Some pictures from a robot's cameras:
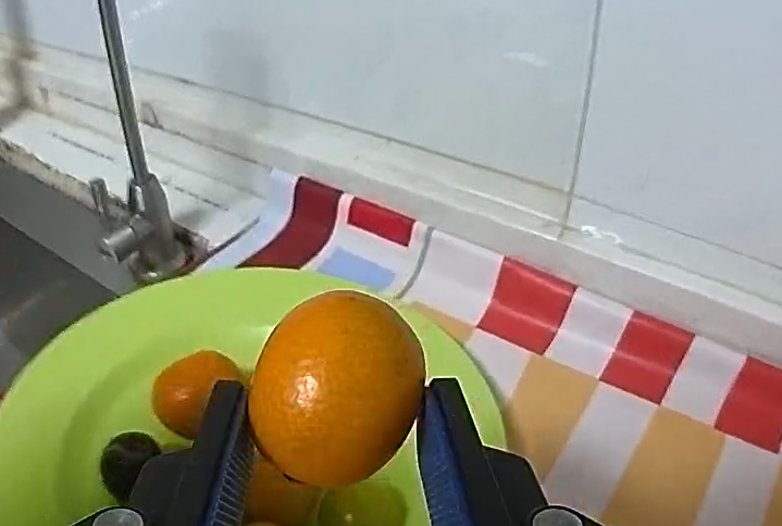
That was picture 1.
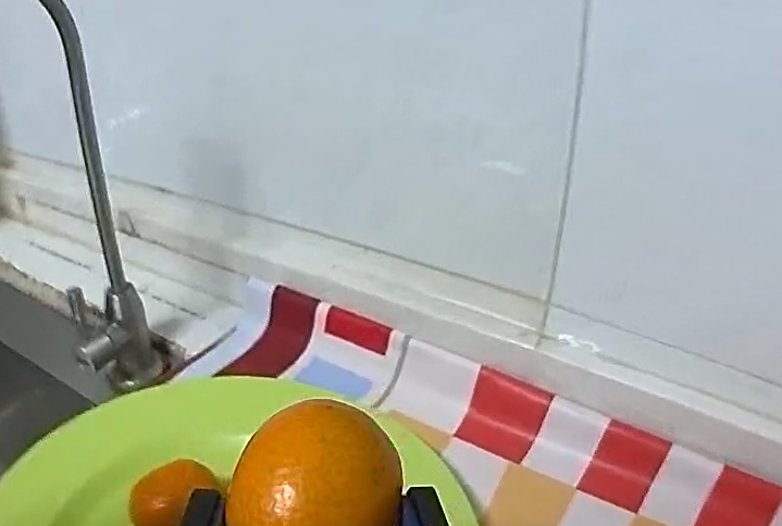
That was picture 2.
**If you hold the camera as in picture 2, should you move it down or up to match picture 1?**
Down

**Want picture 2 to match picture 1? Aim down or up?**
Down

